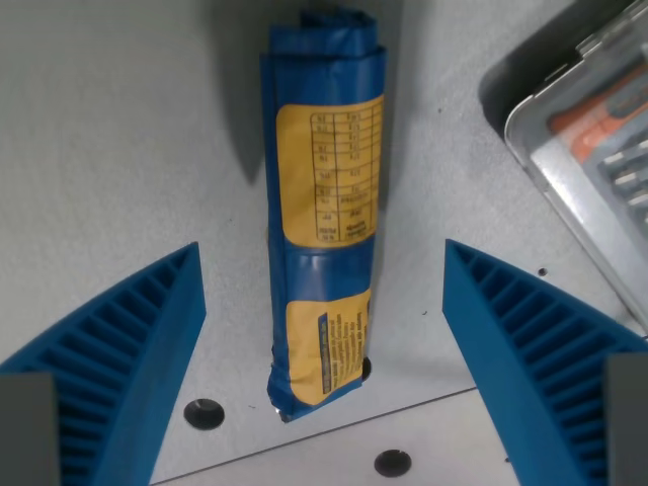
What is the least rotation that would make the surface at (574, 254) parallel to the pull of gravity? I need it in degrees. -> 90 degrees.
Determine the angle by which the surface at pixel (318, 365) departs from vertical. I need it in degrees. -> 77 degrees.
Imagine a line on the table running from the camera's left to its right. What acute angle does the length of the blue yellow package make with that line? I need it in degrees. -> 89 degrees.
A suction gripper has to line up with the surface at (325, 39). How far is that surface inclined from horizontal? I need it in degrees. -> 18 degrees.
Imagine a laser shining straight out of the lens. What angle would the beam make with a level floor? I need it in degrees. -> 63 degrees.
